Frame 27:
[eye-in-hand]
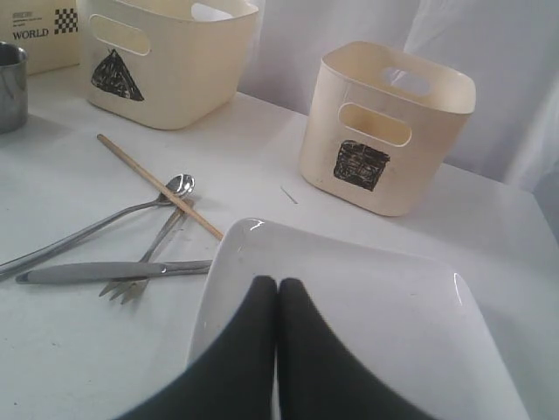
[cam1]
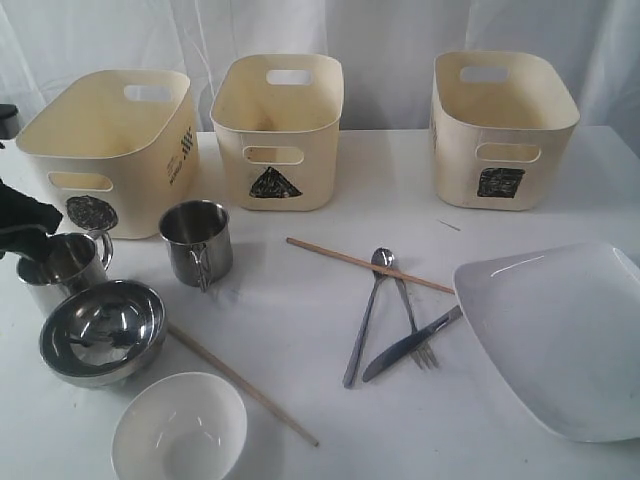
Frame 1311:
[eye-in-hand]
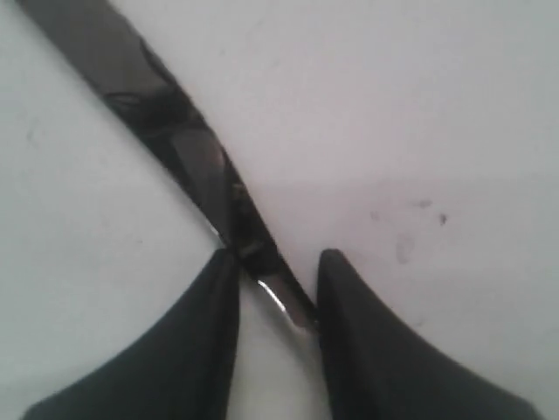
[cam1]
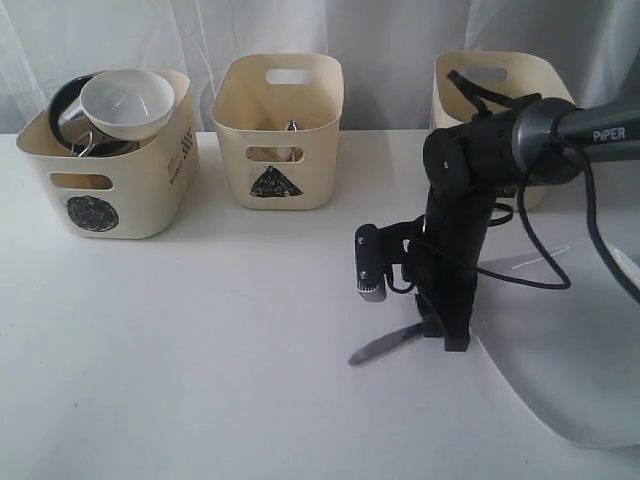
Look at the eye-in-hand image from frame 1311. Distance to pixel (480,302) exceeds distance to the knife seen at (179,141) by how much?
2.4 cm
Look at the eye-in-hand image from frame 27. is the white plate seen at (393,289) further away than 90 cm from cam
nope
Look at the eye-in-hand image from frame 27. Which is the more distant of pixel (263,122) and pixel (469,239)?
pixel (263,122)
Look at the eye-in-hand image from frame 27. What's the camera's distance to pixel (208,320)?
31.9 cm
